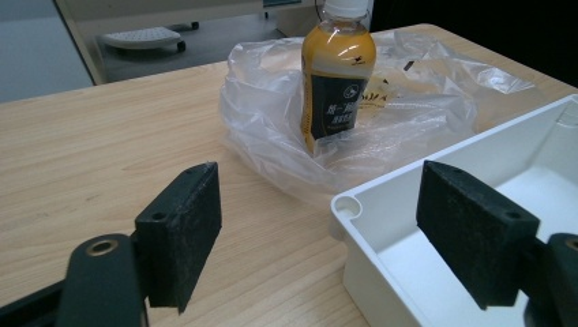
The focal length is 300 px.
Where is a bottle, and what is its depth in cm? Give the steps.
Location: (337, 75)
Opposite edges: (304, 82), (367, 82)
Span in the image = 367 - 304 = 63 px
Real span ≈ 5.0 cm
Depth = focal length * real span / span in the image = 300 * 5.0 / 63 = 23.8 cm
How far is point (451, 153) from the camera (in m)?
0.218
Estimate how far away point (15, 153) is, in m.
0.306
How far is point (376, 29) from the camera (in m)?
1.511
